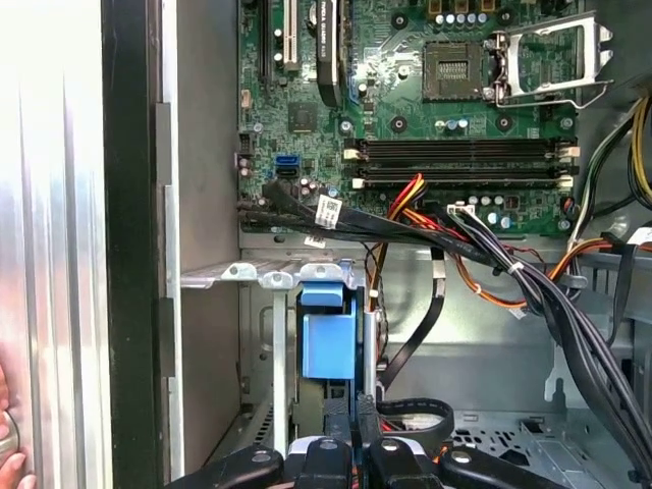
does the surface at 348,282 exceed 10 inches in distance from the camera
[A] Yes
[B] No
[B] No
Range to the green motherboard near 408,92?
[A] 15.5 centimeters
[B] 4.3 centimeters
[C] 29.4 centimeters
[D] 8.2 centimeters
[C] 29.4 centimeters
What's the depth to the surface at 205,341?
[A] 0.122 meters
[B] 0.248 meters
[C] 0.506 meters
[B] 0.248 meters
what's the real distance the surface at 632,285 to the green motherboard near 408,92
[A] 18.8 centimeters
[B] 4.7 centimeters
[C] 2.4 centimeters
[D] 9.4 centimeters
[A] 18.8 centimeters
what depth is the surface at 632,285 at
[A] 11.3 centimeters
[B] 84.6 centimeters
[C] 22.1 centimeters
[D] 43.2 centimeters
[C] 22.1 centimeters
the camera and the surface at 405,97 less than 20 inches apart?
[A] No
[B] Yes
[B] Yes
